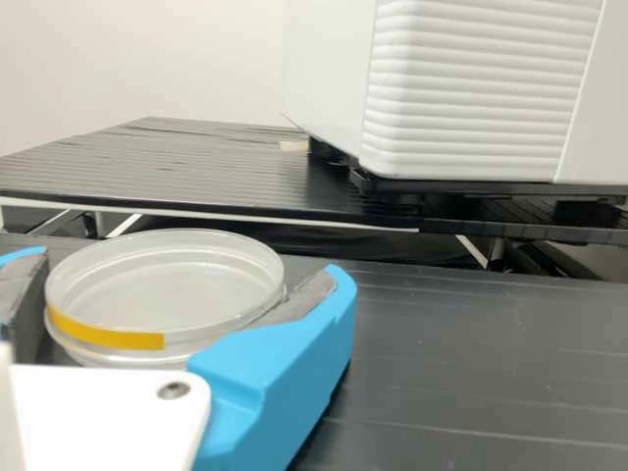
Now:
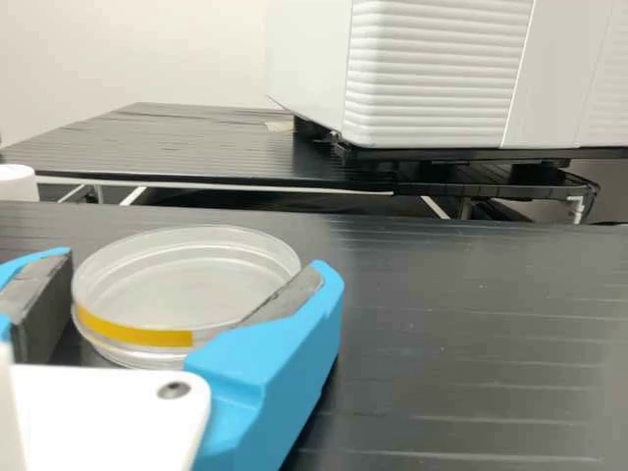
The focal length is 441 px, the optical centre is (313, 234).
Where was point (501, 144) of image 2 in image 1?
[555, 179]
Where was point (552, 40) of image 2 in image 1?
[622, 55]
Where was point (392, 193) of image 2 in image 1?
[417, 231]
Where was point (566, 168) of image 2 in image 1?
[622, 205]
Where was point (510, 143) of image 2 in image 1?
[566, 178]
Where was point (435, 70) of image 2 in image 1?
[476, 86]
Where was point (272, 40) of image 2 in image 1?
[288, 53]
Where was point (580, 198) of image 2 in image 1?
out of view
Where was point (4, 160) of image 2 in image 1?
out of view
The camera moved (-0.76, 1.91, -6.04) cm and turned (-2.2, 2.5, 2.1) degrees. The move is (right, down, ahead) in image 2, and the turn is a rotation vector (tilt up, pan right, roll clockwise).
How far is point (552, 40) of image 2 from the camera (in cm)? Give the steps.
Match in image 1: (622, 55)
Lens distortion: small
With the camera's turn undone = (622, 55) rotated by (2.2, -2.5, -2.1) degrees = (592, 30)
Disparity in x = 592 - 552 = 40 px
Pixels from centre = 592 - 313 = 279 px
Depth = (focal length × move right - pixels from centre × move ahead) / disparity = (441 × (-0.76) - 279 × (-6.04)) / 40 = (-335.16 - (-1685.16)) / 40 = 1350 / 40 = 33.8 cm
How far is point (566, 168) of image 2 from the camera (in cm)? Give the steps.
Match in image 1: (622, 205)
Lens distortion: small
With the camera's turn undone = (622, 205) rotated by (2.2, -2.5, -2.1) degrees = (594, 178)
Disparity in x = 594 - 566 = 28 px
Pixels from centre = 594 - 313 = 281 px
Depth = (focal length × move right - pixels from centre × move ahead) / disparity = (441 × (-0.76) - 281 × (-6.04)) / 28 = (-335.16 - (-1697.24)) / 28 = 1362.08 / 28 = 48.6 cm
